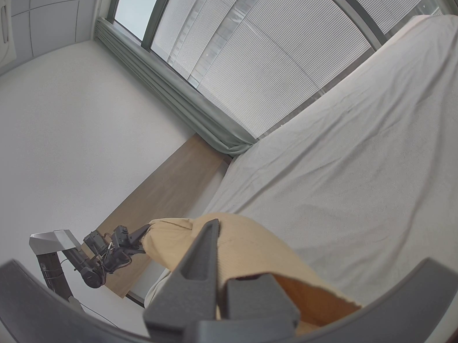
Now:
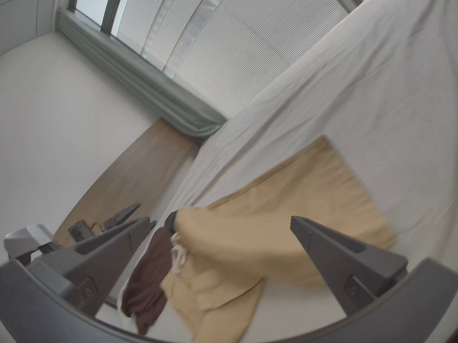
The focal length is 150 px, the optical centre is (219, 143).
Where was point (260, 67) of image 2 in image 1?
[290, 96]
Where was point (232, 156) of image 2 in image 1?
[267, 180]
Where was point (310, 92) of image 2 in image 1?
[336, 136]
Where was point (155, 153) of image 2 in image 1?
[190, 166]
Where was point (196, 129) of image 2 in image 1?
[227, 147]
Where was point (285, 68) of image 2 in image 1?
[312, 98]
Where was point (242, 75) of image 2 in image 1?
[273, 101]
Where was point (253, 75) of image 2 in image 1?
[283, 102]
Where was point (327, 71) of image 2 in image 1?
[351, 118]
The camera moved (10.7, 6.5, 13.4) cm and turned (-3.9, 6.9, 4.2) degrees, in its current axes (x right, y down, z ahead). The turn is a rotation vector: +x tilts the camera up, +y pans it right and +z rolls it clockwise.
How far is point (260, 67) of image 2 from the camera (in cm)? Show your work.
Same point in image 1: (290, 96)
Lens distortion: too large to triangulate
Estimated depth ≈ 102.8 cm
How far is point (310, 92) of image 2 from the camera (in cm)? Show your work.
Same point in image 1: (336, 136)
Lens distortion: too large to triangulate
Estimated depth ≈ 40.9 cm
